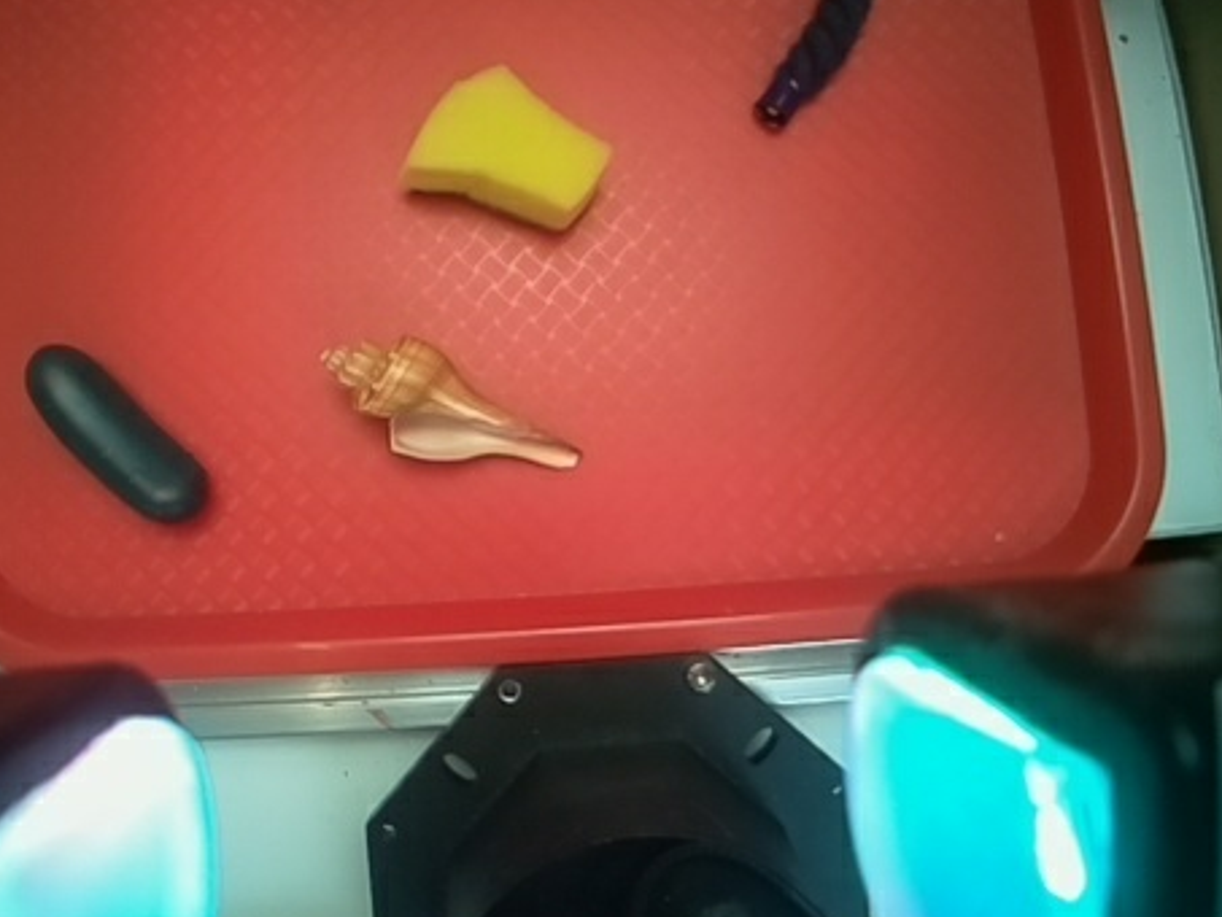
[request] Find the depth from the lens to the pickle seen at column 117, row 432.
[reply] 11.0 inches
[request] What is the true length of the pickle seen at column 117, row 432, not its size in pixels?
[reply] 2.9 inches
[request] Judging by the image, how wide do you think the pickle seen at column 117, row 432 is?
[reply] 1.0 inches
